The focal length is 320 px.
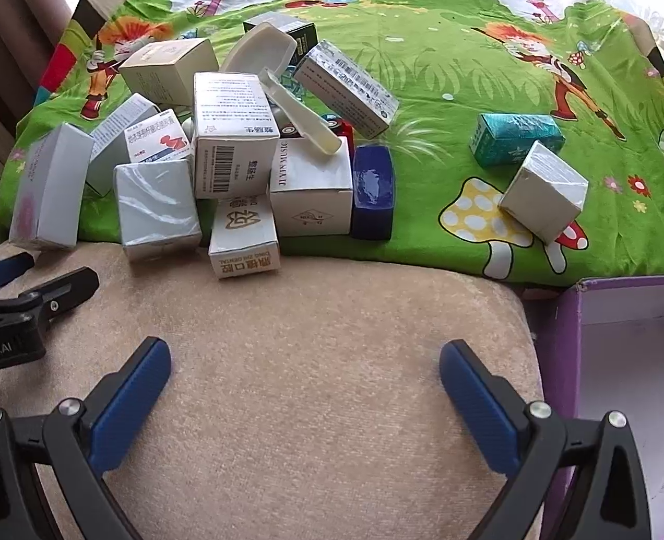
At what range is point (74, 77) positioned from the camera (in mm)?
277

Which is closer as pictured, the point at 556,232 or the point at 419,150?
the point at 556,232

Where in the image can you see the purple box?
[633,390]

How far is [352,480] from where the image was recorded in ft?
0.26

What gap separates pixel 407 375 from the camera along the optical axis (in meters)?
0.10

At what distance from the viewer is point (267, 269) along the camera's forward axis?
141 mm

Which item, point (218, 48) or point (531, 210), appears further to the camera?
point (218, 48)

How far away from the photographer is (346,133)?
0.581ft

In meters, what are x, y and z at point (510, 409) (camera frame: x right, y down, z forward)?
(0.048, 0.038, 0.071)

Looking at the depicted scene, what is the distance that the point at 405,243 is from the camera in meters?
0.18

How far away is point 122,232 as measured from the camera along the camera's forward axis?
0.13 meters

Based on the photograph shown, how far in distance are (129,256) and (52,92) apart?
0.37 metres

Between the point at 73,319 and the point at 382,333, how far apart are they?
142 mm

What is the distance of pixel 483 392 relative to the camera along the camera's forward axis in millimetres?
81

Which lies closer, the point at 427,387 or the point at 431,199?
the point at 427,387

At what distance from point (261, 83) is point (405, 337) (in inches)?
6.10

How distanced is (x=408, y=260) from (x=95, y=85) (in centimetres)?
41.7

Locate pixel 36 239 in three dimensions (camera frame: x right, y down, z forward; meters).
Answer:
(-0.190, -0.015, 0.141)
